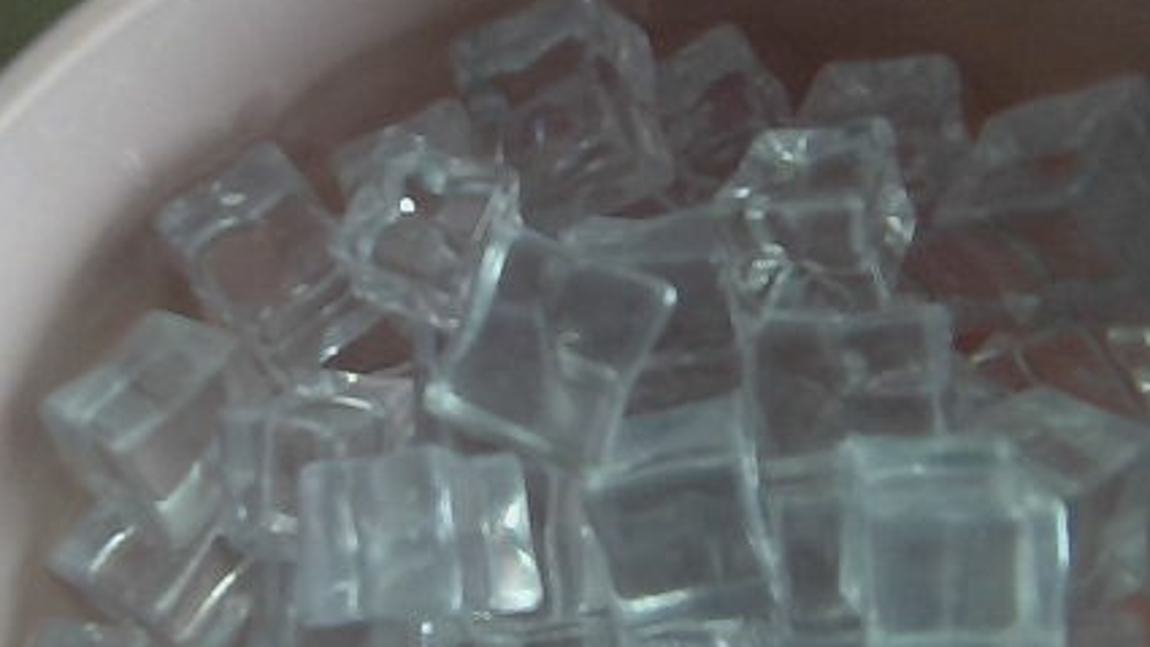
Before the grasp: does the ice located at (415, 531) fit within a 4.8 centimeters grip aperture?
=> yes
